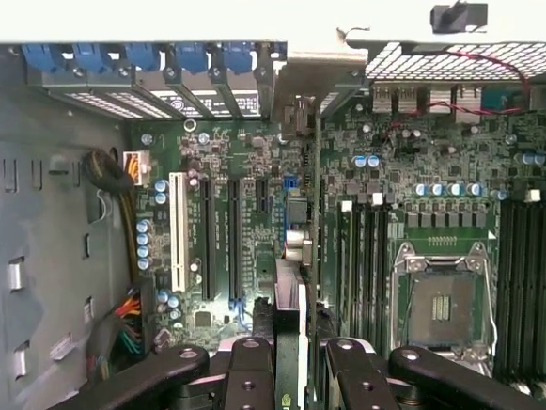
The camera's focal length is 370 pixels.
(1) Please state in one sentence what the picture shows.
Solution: The picture shows the interior of an open computer case with a green motherboard, with a black gripper positioned in front of it.
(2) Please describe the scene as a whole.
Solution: The photo looks into an open computer case containing a green circuit board with expansion slots, memory slots and a processor socket. Blue latches line the upper left edge, and bundled cables run along the left side. Black gripper fingers reach in from the bottom of the view.
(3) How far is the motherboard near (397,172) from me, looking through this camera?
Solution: 10.8 in
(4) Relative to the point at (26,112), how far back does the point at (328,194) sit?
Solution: 4.5 in
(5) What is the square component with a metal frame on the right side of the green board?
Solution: A CPU socket.
